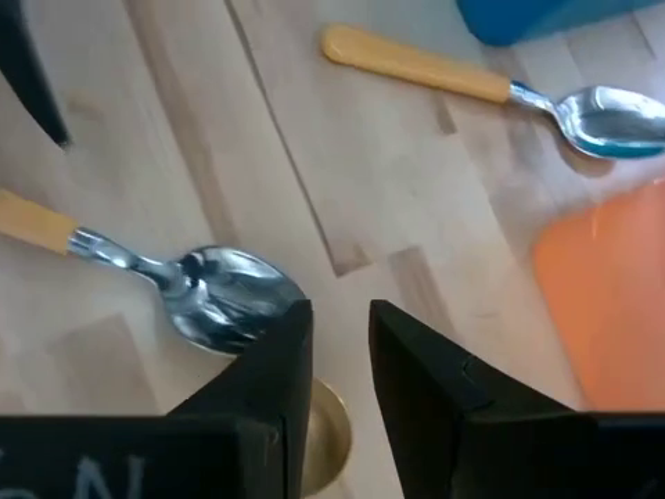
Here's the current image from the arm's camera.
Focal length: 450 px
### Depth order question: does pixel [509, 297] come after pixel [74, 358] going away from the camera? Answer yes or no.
Yes.

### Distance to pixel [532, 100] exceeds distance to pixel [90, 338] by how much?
It's 6.3 cm deeper.

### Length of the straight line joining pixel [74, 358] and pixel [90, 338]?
0.9 cm or so.

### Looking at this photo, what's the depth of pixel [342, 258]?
I'd estimate 20.2 cm.

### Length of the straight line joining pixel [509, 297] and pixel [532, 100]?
Estimated: 10.1 cm.

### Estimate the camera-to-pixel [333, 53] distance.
Depth: 21.0 cm.

